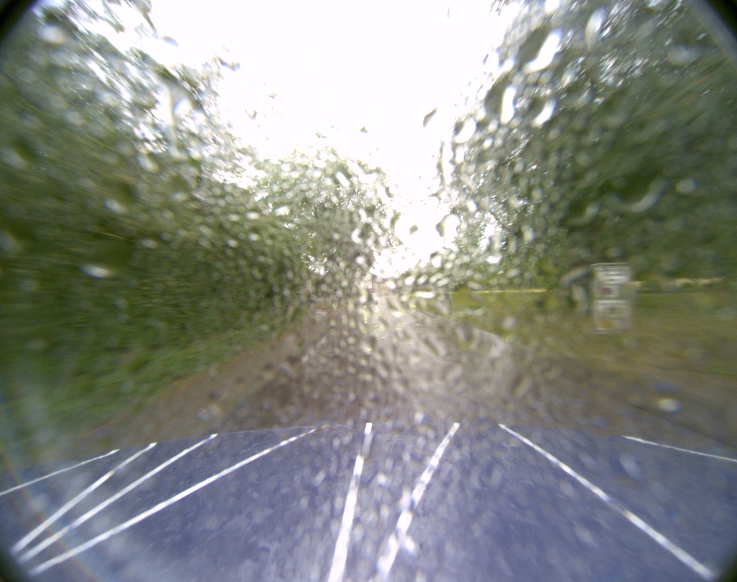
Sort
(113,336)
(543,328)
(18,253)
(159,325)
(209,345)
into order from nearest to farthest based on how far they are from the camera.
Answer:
(18,253) < (113,336) < (159,325) < (209,345) < (543,328)

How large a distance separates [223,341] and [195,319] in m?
0.77

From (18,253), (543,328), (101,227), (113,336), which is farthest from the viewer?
(543,328)

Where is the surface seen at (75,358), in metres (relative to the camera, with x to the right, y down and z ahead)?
(-3.72, 0.82, 3.28)

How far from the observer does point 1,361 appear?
275cm

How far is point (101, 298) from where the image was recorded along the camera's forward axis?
3502mm

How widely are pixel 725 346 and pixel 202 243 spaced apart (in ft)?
33.7

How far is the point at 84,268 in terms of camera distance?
10.6 feet

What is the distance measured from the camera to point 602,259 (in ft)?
26.4

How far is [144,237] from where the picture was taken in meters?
3.98

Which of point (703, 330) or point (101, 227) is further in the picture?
point (703, 330)

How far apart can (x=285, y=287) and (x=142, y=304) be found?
7252 millimetres

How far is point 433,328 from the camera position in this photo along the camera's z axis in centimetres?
1145

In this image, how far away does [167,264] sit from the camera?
4507 mm

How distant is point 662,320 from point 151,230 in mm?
11795

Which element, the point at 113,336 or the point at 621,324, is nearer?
the point at 113,336

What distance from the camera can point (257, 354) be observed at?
21.3 ft

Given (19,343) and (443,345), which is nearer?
(19,343)

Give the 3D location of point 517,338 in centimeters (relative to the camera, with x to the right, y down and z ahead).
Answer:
(514, 154, 900)

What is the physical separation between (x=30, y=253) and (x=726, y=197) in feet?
46.4

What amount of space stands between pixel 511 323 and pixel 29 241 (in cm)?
1290

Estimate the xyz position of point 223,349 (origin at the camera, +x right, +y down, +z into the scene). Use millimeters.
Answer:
(-3219, 1229, 5697)

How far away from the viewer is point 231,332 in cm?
691
